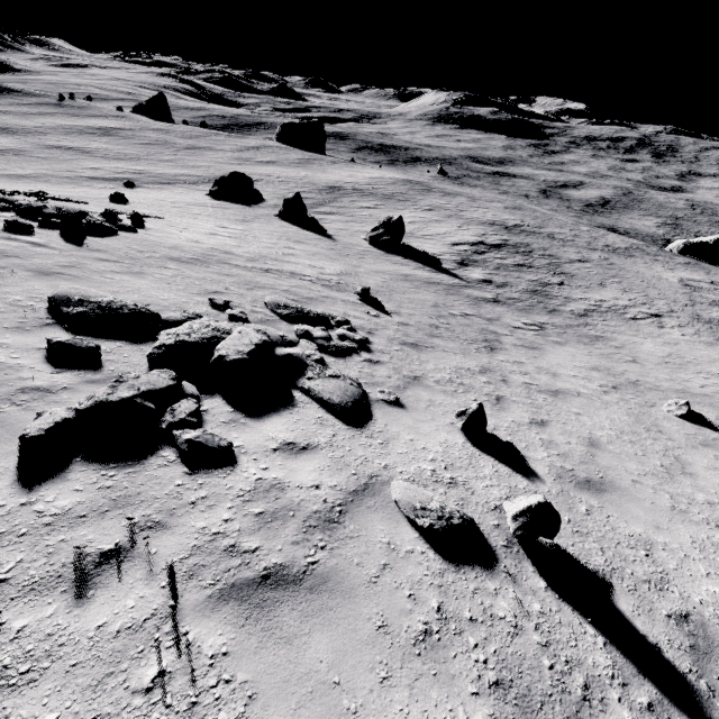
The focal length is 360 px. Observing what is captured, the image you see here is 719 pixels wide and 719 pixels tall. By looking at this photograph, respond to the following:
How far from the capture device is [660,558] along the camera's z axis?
5207mm

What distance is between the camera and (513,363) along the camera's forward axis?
1197cm

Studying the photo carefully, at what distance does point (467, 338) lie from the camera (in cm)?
1331

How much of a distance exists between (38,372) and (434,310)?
520 inches

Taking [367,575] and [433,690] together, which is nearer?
[433,690]

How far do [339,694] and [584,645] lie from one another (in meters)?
2.68

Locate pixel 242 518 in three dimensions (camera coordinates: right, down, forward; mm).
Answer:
(-1253, 1696, 3836)

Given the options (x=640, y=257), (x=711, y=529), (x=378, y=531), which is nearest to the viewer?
(x=378, y=531)

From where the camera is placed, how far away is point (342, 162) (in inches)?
2709

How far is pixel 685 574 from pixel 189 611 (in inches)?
252

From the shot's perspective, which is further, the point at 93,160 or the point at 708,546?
the point at 93,160

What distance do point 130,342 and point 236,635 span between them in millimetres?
5519

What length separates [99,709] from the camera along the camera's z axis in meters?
2.31

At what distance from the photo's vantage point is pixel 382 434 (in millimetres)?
6125

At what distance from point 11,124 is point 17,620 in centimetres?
9393

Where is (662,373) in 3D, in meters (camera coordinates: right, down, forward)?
(12.20, 0.57, 14.48)

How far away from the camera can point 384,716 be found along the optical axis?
269 centimetres

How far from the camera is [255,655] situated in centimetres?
278

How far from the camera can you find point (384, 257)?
23250 millimetres

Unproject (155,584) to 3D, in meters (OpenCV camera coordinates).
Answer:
(-1.73, 1.92, 3.06)

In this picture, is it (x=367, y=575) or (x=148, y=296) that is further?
(x=148, y=296)

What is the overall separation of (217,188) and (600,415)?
3754 cm

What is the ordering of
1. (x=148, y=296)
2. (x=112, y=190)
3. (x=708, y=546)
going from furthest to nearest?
(x=112, y=190)
(x=148, y=296)
(x=708, y=546)
